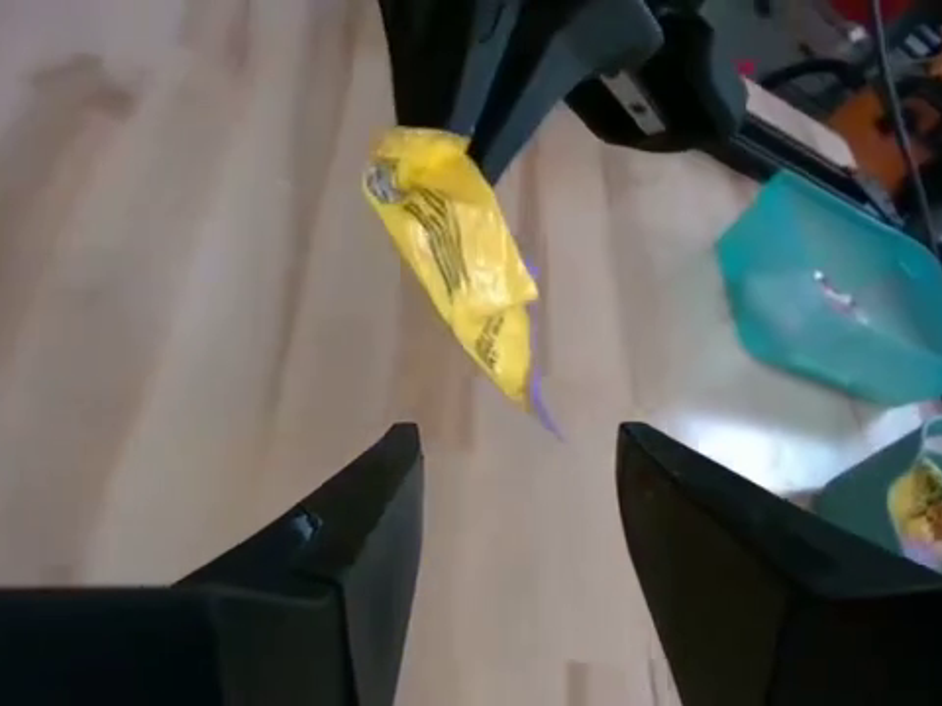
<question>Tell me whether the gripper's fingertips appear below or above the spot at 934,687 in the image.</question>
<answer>above</answer>
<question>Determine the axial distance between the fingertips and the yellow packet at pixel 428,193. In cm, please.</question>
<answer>4.9</answer>
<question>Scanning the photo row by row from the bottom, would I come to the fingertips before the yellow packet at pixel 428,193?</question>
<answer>yes</answer>
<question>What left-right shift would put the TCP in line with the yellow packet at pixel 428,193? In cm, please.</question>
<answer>left 2.1</answer>
